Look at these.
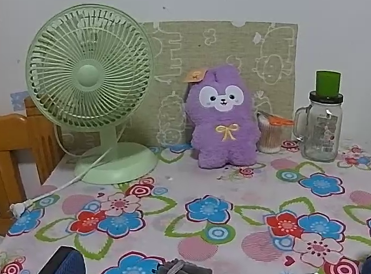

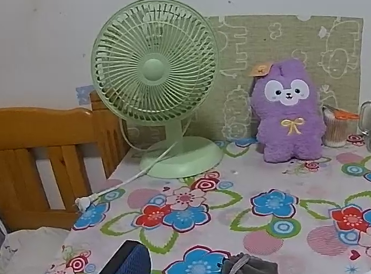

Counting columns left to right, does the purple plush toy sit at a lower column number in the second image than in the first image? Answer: no
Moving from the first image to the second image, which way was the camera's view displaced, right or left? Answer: left
